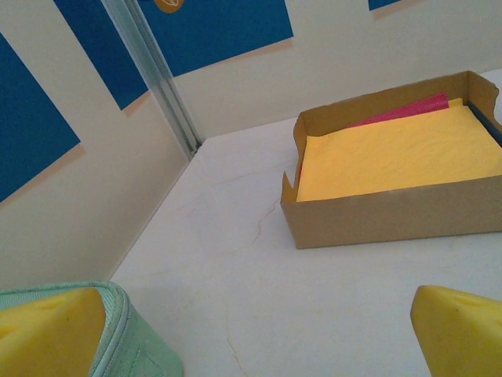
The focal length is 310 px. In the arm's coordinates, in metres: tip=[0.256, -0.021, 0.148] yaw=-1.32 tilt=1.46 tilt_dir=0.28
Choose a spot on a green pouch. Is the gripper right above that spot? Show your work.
Green pouch: at (118, 345)
Where the gripper would land: below the image
Offset right in the image ~ -0.103 m
Offset up in the image ~ 0.040 m
Image right, in the arm's axes = (cos(yaw), sin(yaw)) = (cos(-1.32), sin(-1.32)) = (0.248, -0.969)
Image up, in the arm's axes = (-sin(yaw), cos(yaw)) = (0.969, 0.248)
Move = offset right * image right + offset up * image up = -0.103 * (0.248, -0.969) + 0.040 * (0.969, 0.248) = (0.013, 0.110) m
Target = tip + move = (0.256, -0.021) + (0.013, 0.110) = (0.269, 0.089) m
Distance to move = sqrt(0.013**2 + 0.110**2) = 0.111 m
Lined up (within 0.02 m)? 0.111 >= 0.02, so no
